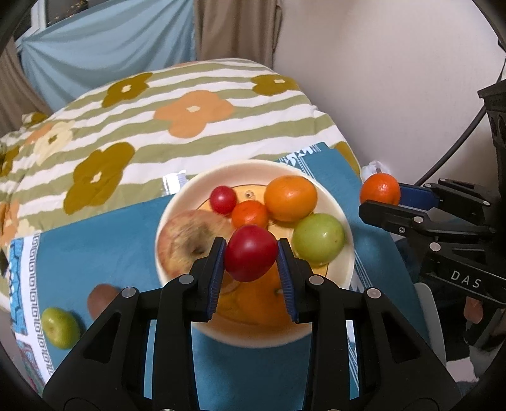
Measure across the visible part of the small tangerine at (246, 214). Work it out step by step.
Actual size ~ 3.8 cm
Edge pixels: (231, 214), (268, 215)
Apparent size = sqrt((268 - 231)**2 + (215 - 214)**2) = 37 px
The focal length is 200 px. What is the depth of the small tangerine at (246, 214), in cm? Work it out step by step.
Distance = focal length * actual size / apparent size = 200 * 3.8 / 37 = 20.5 cm
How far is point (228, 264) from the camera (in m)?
0.104
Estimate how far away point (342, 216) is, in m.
0.200
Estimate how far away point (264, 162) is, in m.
0.233
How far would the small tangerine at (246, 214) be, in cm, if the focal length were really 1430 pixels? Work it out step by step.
Distance = focal length * actual size / apparent size = 1430 * 3.8 / 37 = 146.9 cm
